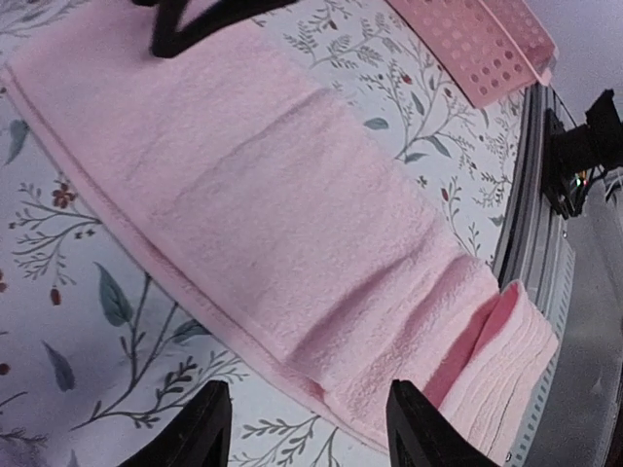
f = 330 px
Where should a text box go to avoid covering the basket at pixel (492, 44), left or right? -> left
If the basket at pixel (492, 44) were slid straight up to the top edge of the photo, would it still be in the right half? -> yes
